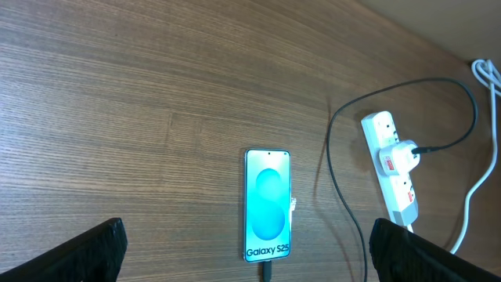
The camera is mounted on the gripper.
Whats the length of the phone
Measure in cm. Write numbers in words. -> Fifteen centimetres
